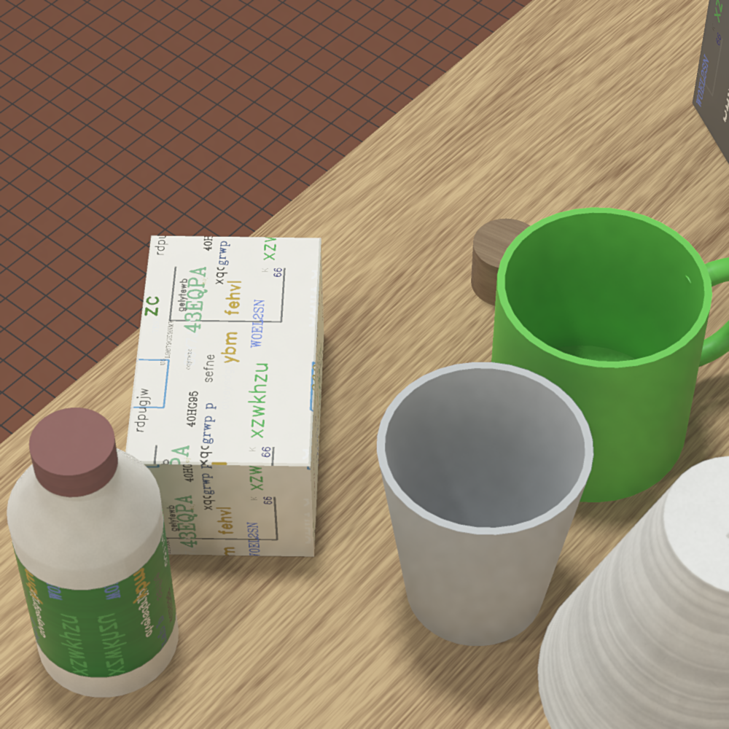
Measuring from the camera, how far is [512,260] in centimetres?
83.1

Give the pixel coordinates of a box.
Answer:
(232, 392)

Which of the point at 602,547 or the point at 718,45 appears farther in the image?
the point at 718,45

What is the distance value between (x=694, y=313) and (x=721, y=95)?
17.5 cm

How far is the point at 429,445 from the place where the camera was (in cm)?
80.1

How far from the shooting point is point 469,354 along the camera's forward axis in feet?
2.983

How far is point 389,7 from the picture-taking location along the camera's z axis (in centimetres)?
226.8

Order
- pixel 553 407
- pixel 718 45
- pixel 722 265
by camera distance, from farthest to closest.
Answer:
pixel 718 45 > pixel 722 265 > pixel 553 407

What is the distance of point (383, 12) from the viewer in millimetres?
2263

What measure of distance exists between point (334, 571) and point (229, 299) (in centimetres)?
11.9

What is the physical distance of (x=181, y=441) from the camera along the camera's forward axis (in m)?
0.799

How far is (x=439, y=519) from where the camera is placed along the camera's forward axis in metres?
0.737

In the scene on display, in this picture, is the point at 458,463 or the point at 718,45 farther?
the point at 718,45

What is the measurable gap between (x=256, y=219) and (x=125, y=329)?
0.190m

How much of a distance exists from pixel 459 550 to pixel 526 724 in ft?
0.292

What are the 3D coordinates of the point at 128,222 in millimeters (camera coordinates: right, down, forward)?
(-237, -143, 2061)

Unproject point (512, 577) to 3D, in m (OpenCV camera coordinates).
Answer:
(0.055, 0.080, 0.766)

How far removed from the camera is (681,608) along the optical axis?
0.511 meters
